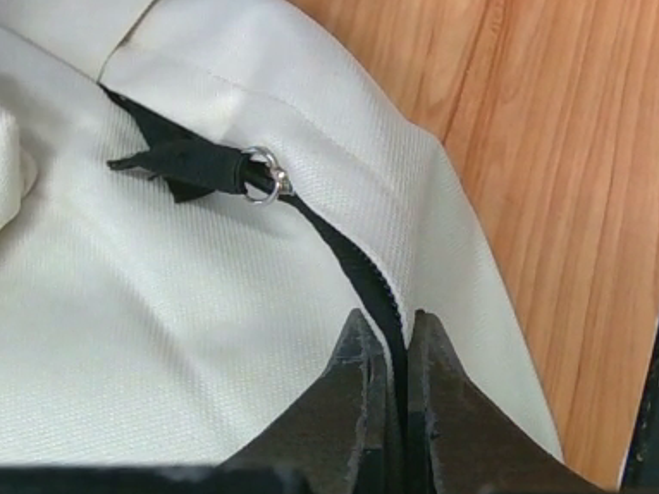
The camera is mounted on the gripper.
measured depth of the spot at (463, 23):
22 cm.
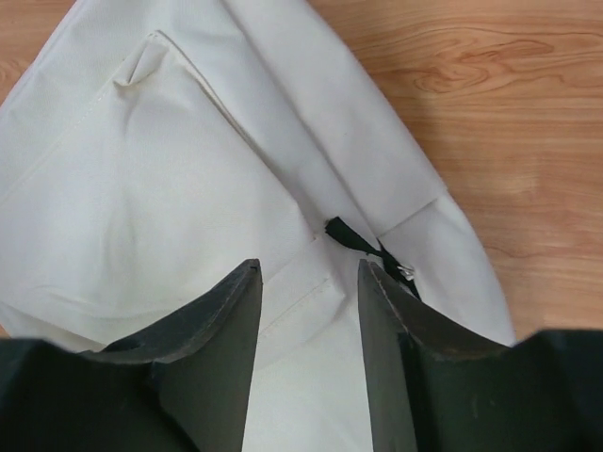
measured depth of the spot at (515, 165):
25 cm.
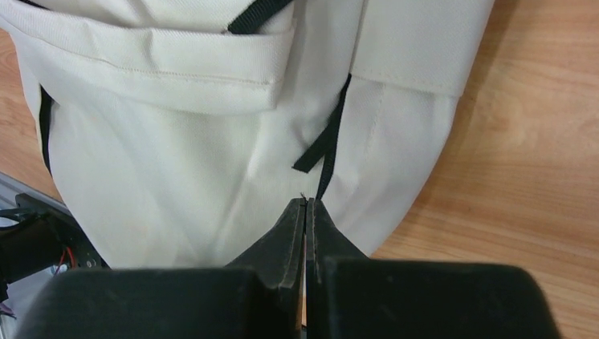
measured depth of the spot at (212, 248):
22 cm.
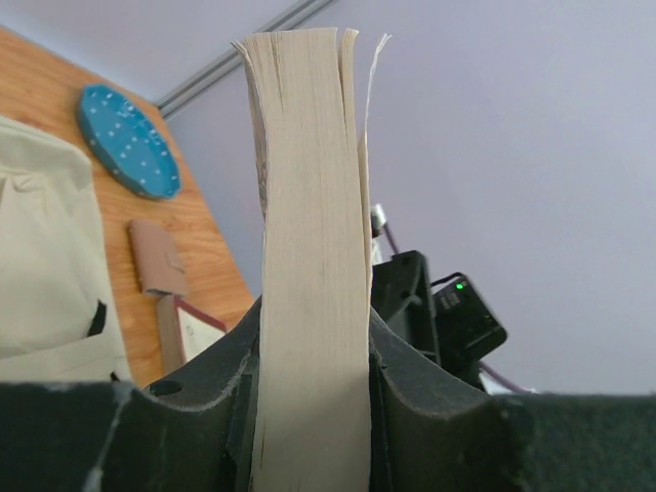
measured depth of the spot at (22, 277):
30 cm.
